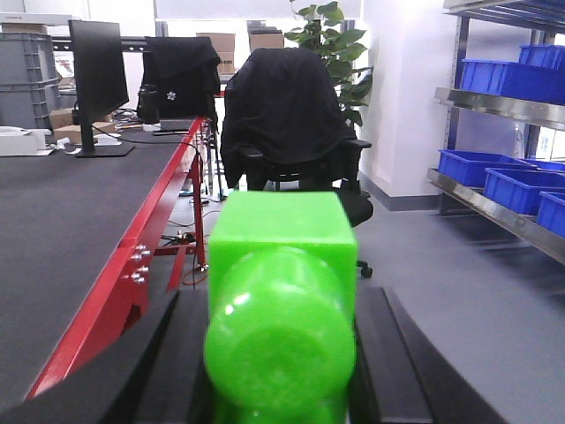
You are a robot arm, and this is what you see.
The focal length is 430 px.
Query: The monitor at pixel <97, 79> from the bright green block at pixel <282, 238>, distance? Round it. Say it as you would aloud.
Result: One hundred sixty-four centimetres
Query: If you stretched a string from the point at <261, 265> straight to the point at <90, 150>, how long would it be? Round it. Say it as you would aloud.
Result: One hundred seventy-three centimetres
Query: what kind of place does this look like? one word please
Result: workshop
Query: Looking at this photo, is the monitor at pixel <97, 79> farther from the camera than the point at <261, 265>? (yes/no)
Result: Yes
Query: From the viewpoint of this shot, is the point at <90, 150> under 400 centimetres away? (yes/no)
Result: Yes
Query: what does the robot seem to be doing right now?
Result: holding up an object
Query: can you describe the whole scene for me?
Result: a bright green object with a rounded front is up close in the middle, between dark gripper fingers. behind it there's a dark-topped table with a red edge, a black office chair and a leafy plant. blue bins sit on metal shelves on the right, and there are screens and grey crates over on the left.
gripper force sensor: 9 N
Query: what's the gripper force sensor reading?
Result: 9 newtons
